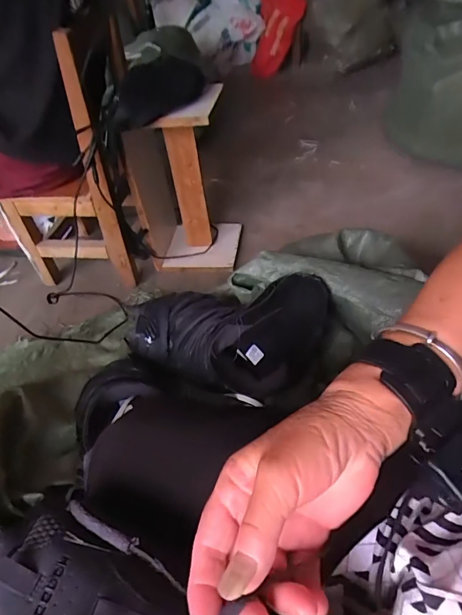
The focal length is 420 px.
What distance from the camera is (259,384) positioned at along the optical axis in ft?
2.39

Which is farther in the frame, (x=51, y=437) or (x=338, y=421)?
(x=51, y=437)

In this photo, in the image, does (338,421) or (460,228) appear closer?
(338,421)

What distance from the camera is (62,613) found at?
0.694 ft

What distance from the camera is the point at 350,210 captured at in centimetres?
140.1

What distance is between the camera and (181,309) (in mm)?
832

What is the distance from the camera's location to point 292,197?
137.1cm

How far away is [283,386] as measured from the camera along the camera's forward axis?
27.92 inches

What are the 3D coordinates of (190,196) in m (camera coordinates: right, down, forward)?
(-0.104, -0.289, 1.101)

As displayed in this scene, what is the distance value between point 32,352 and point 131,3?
6.500 feet

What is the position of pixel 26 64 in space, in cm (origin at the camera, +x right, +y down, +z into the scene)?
(-35.3, -41.9, 73.1)

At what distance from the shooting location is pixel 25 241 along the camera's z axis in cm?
104.5

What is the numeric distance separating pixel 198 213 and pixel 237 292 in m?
0.41

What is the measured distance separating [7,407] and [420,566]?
78.7 cm

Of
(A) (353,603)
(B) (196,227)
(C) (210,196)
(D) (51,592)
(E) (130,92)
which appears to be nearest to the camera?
(D) (51,592)

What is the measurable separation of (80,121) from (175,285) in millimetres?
444

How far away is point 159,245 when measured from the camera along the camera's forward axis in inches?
44.09

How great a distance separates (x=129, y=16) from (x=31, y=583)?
2.62m

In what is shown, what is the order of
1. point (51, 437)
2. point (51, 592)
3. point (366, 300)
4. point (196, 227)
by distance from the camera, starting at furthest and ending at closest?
point (196, 227), point (51, 437), point (366, 300), point (51, 592)

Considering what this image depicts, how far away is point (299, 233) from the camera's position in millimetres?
1347

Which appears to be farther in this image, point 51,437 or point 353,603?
point 51,437

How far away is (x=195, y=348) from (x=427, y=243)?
40.89 inches

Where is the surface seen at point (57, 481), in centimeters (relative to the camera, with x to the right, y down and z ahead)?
(-29.3, 29.4, 71.6)
